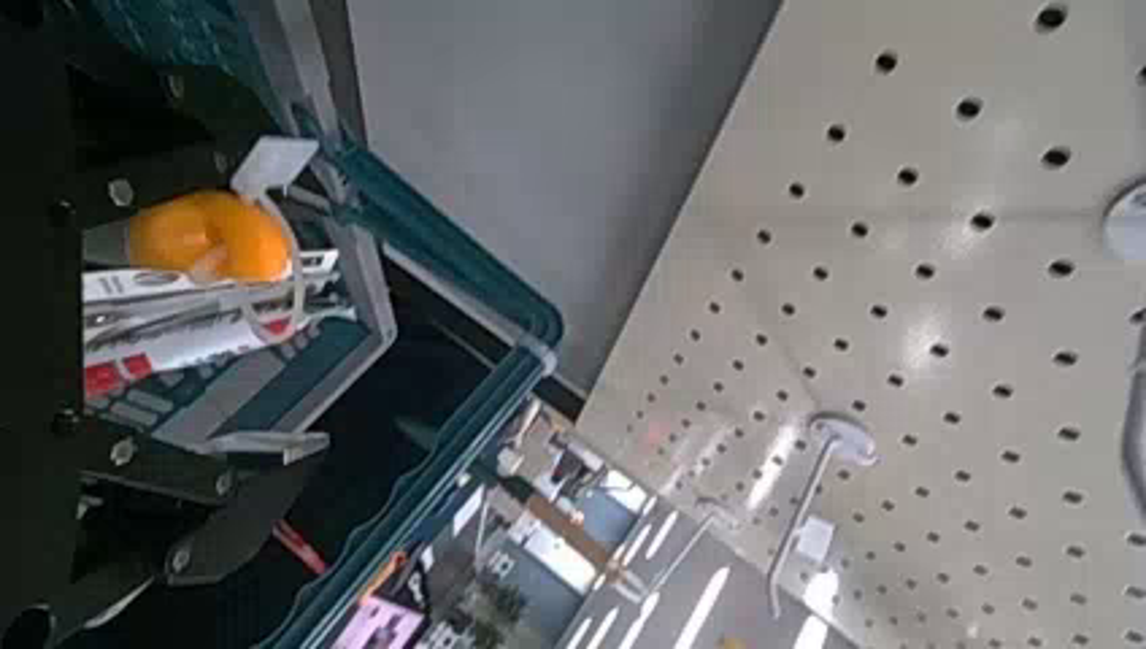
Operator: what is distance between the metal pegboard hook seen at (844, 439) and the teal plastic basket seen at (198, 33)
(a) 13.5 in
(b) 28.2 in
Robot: (a) 13.5 in
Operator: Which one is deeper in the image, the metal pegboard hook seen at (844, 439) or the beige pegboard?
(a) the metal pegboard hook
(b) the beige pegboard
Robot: (a) the metal pegboard hook
